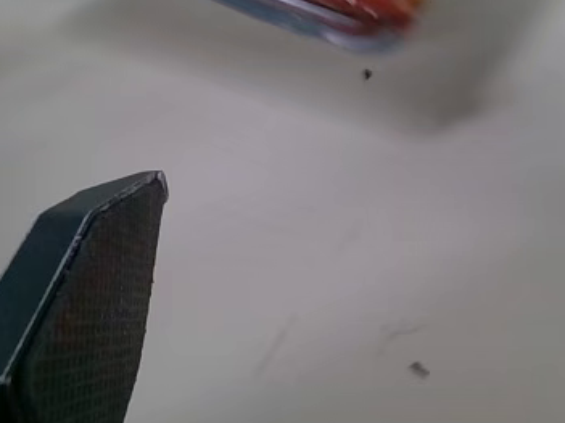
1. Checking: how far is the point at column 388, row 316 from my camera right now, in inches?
8
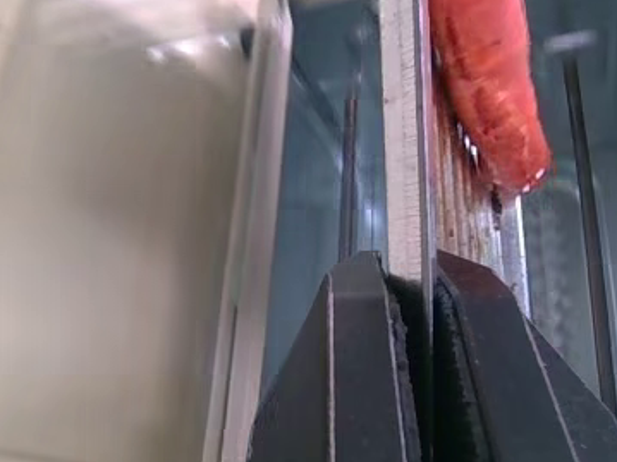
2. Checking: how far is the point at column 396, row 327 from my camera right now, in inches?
3
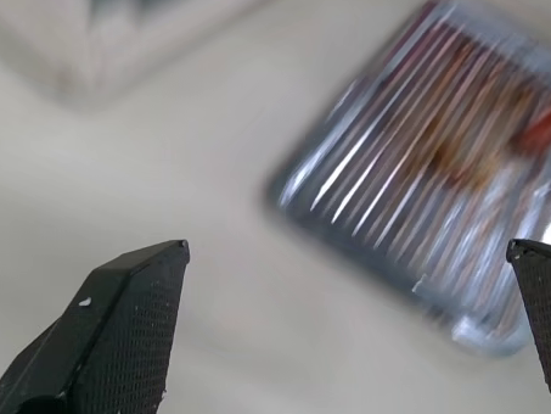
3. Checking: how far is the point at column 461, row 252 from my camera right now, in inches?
9
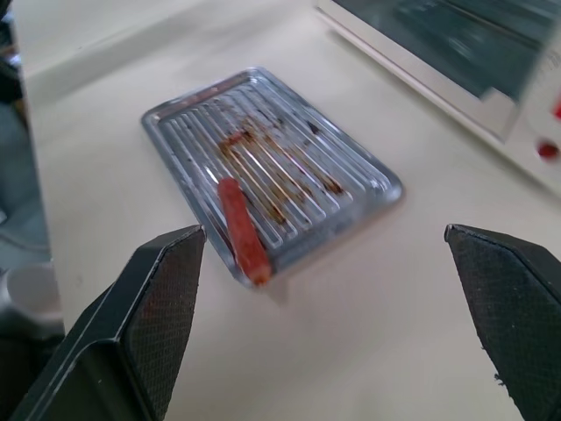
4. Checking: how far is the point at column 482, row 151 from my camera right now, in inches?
10
